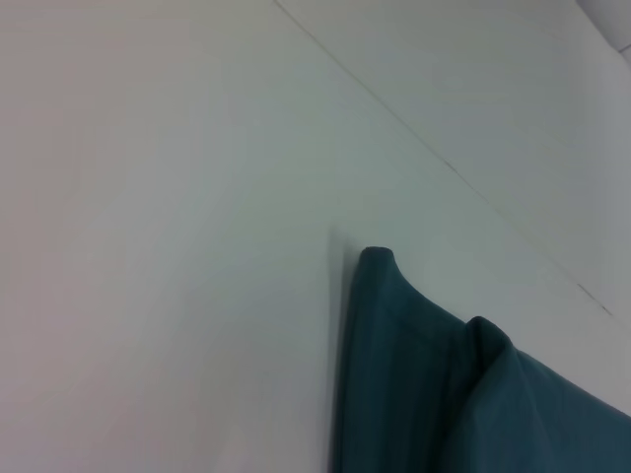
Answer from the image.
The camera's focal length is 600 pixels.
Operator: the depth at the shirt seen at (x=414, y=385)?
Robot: That's 24.6 centimeters.
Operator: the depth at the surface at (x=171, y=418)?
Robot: That's 17.5 centimeters.
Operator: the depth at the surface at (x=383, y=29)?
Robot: That's 38.0 centimeters.
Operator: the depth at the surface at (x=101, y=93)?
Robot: That's 20.6 centimeters.
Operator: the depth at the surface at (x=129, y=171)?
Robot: That's 20.0 centimeters.
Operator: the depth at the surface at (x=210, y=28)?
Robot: That's 26.2 centimeters.
